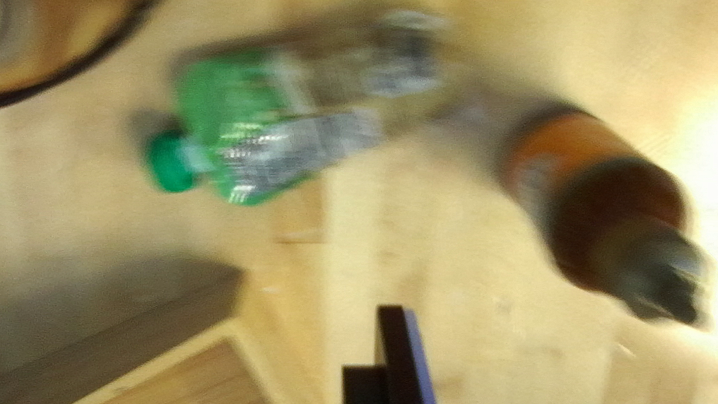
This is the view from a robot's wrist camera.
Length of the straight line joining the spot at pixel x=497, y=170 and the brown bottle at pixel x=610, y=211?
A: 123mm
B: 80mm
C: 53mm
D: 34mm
A
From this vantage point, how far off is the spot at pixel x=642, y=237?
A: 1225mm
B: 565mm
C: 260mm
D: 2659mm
C
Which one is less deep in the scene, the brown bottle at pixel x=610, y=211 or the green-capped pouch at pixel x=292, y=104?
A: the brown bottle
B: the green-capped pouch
A
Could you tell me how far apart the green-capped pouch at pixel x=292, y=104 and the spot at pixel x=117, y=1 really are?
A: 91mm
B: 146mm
A
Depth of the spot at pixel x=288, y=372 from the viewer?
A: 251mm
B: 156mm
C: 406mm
C
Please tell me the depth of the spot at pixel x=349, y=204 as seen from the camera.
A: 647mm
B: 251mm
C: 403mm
C
